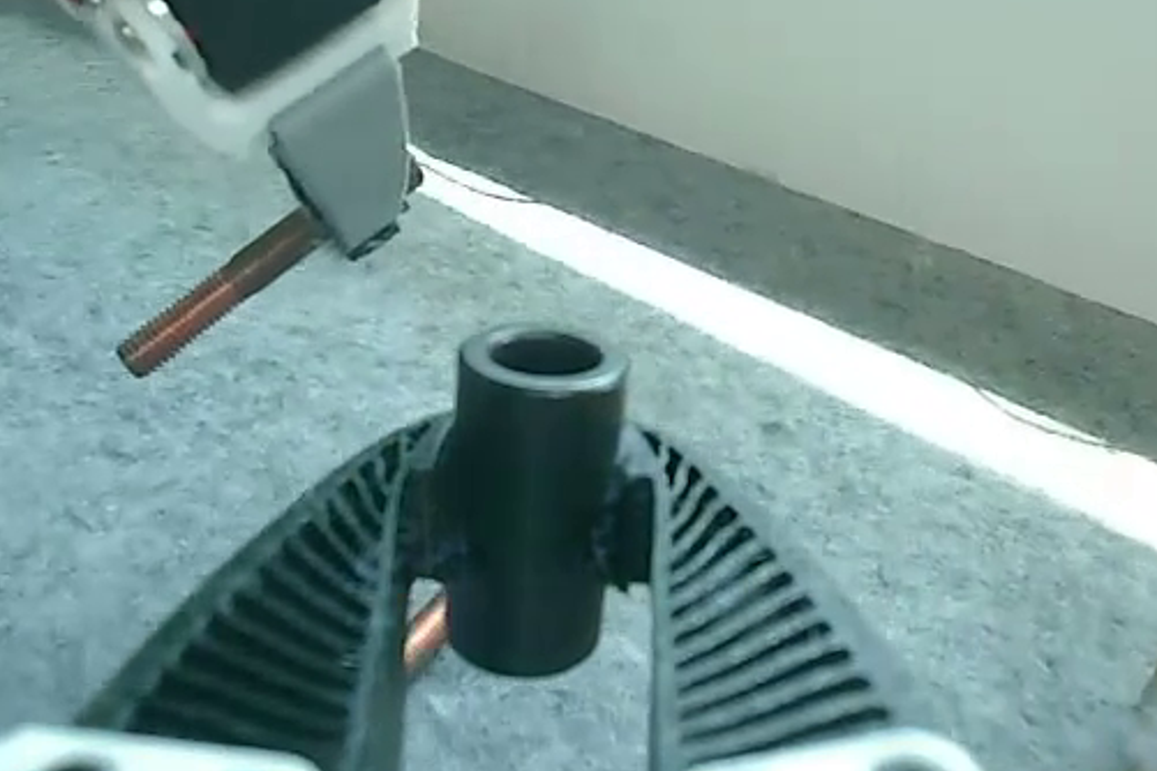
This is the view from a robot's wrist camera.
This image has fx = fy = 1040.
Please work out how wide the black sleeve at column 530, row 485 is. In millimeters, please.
20 mm
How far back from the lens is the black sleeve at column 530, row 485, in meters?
0.111 m, roughly.
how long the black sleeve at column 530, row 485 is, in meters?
It's about 0.040 m long.
